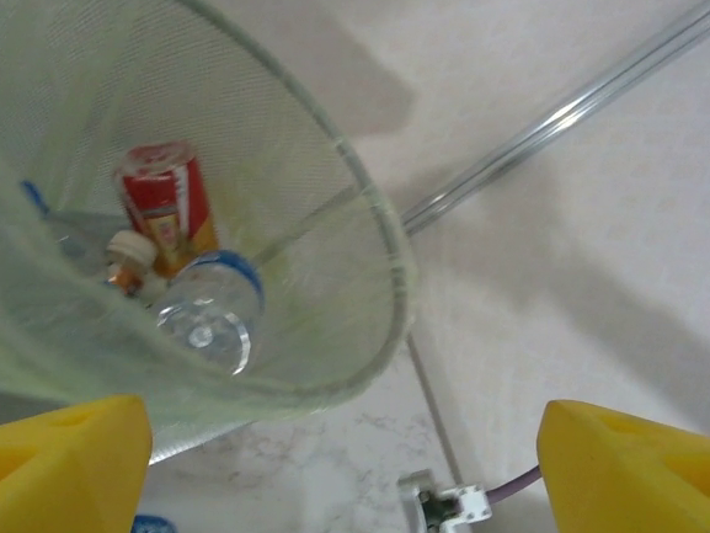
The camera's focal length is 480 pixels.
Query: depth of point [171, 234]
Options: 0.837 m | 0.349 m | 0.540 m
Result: 0.349 m
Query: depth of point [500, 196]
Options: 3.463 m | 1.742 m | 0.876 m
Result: 0.876 m
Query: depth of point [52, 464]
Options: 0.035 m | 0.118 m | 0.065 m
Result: 0.065 m
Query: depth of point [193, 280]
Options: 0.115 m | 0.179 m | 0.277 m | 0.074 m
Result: 0.277 m
